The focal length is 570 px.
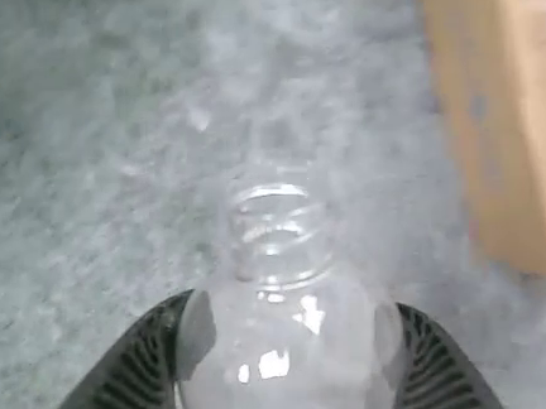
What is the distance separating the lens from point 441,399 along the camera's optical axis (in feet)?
0.32

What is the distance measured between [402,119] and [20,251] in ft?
0.47

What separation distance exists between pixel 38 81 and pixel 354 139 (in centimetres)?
11.1

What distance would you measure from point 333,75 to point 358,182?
41 mm

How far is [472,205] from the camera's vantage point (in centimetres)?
22.3

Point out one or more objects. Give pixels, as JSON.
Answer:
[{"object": "uncapped bottle", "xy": [276, 352]}, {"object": "cardboard box", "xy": [508, 106]}]

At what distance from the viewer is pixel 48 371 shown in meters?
0.20

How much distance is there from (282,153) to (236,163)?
0.02 metres

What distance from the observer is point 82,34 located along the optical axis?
0.20 m

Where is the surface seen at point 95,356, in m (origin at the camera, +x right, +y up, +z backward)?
(-0.062, -0.054, -0.206)

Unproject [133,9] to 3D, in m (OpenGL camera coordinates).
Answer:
(-0.048, 0.067, -0.203)

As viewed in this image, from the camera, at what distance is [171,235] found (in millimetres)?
207

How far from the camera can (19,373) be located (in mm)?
203

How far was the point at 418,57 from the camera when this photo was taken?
21.9 centimetres

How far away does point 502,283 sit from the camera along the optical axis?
0.23m
